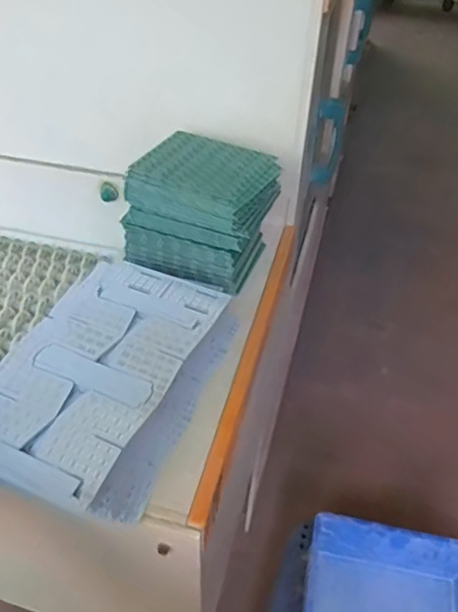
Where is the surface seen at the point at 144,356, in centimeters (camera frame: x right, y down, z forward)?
(-7.3, 4.4, 45.7)

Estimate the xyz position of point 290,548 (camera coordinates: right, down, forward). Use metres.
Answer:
(0.150, 0.595, 1.283)

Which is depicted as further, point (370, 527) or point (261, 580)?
point (261, 580)

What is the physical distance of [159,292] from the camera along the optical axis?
523 mm

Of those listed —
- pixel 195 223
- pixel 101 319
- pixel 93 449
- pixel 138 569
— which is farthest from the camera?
pixel 138 569

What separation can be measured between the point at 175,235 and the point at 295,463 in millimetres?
1208

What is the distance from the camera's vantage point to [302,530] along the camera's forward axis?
131.6 centimetres

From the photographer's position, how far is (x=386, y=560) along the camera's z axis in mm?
1187

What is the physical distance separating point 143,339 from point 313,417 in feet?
4.12

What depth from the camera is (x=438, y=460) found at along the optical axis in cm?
159.9

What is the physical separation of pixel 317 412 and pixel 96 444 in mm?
1325

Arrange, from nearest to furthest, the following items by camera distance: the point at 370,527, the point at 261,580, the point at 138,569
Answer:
the point at 138,569 < the point at 370,527 < the point at 261,580

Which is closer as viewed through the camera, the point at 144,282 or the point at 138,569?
the point at 144,282

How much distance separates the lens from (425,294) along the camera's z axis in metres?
2.34

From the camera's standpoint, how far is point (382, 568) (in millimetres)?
1188

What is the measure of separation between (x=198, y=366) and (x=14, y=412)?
0.17m

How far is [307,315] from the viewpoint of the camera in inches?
83.65

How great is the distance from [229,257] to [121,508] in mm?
276

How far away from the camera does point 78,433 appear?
39.8 cm

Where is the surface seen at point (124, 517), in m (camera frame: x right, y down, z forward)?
(-0.080, 0.161, 0.398)

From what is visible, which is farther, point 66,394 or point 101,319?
point 101,319

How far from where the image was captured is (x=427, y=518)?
153.8cm

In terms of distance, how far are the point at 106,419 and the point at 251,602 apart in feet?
4.00
